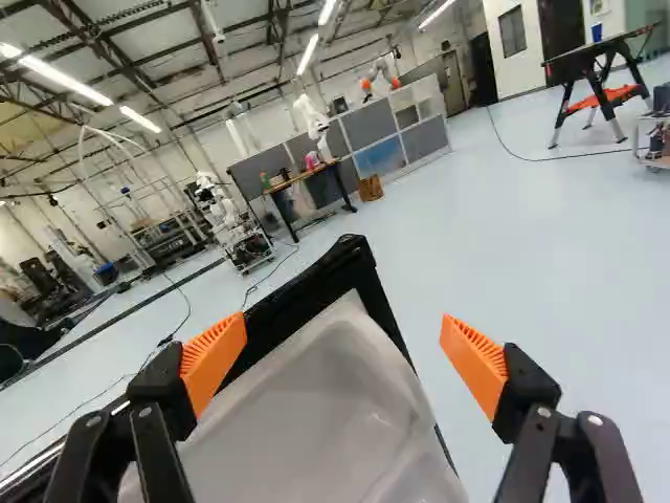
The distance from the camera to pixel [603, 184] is 1.64 metres.
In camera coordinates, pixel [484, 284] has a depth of 1.31 metres.
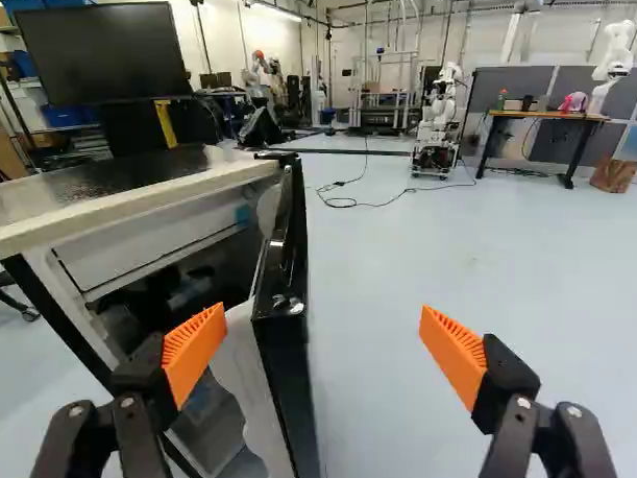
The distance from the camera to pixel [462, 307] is 1.22 metres.
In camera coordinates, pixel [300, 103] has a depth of 8.40 metres.
